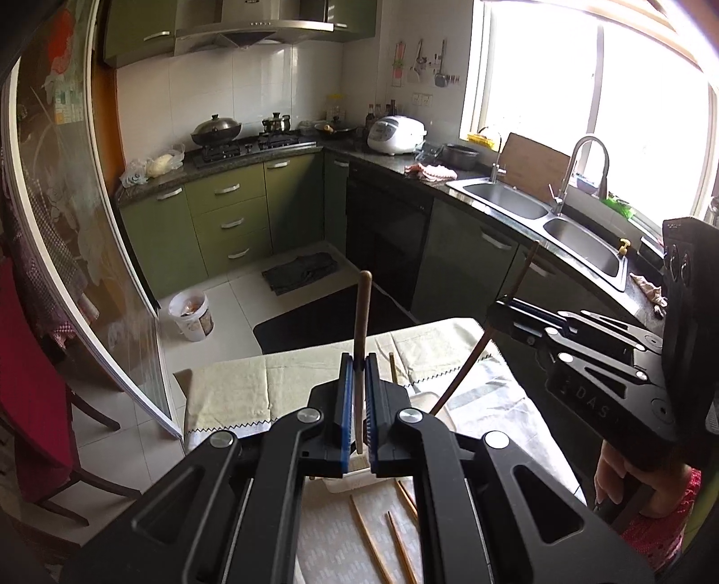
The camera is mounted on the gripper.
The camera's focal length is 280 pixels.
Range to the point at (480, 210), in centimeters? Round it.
Looks like 88 cm.
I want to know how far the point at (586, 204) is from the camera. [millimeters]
The camera is 916 mm from the point at (586, 204).
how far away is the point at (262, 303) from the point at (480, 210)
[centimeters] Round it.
Close to 131 cm.
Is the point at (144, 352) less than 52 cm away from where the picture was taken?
no
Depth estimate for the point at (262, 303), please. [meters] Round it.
Somewhere near 1.63 m.
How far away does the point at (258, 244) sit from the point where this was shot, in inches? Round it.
The point at (258, 244) sits about 68 in away.
